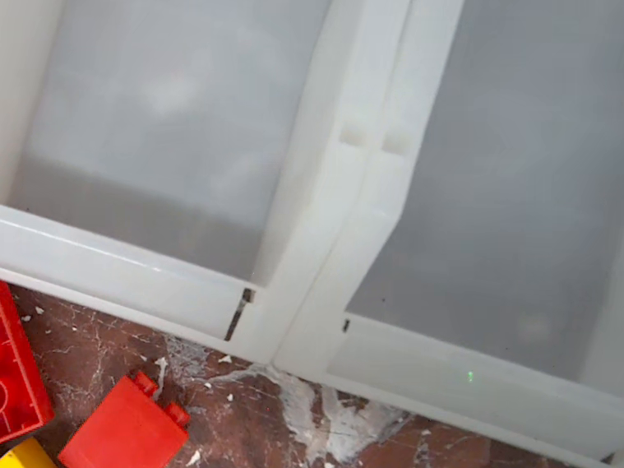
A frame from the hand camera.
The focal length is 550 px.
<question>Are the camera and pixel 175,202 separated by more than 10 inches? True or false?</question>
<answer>False</answer>
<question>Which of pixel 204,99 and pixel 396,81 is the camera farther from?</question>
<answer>Pixel 204,99</answer>
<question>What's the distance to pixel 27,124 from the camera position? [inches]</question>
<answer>Around 7.9 inches</answer>
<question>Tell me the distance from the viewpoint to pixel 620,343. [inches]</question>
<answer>Around 9.1 inches</answer>
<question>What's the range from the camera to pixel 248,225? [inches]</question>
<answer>Around 8.7 inches</answer>
